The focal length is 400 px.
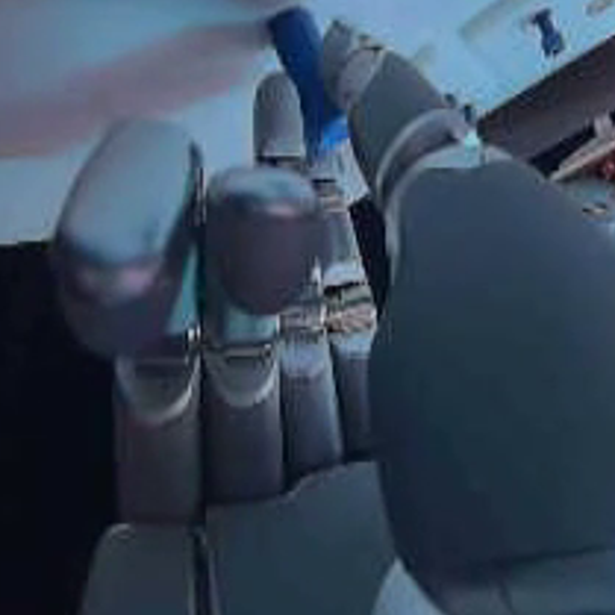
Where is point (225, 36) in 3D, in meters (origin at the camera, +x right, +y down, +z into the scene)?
(-0.033, -0.075, 0.127)

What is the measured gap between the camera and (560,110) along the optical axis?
38.4cm

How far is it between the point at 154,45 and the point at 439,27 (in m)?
0.130

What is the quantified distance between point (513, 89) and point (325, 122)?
0.801 ft

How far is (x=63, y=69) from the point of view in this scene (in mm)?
110

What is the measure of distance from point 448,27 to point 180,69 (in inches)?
5.00

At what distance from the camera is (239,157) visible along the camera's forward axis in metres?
0.213

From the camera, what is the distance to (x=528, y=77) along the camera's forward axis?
254 millimetres

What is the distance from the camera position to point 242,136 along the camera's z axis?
0.651 ft

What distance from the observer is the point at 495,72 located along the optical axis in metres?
0.224

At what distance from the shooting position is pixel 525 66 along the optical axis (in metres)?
0.231

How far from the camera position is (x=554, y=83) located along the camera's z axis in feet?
0.966

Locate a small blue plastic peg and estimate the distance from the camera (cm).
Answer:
(304, 72), 11.4 cm

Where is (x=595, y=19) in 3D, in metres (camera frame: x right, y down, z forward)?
(0.189, -0.154, 0.186)
